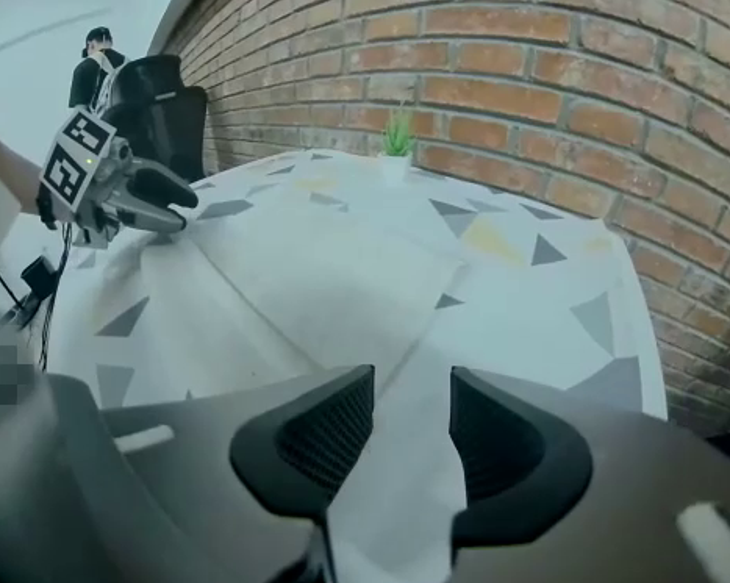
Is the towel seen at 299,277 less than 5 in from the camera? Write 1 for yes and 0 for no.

0

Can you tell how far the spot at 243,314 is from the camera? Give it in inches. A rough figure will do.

It's 8 in away.

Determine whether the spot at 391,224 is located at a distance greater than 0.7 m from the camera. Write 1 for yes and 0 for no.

0

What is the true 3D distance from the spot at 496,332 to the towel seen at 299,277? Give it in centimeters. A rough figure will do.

roughly 17 cm

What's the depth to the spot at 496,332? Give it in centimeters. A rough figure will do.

Somewhere near 16 cm.

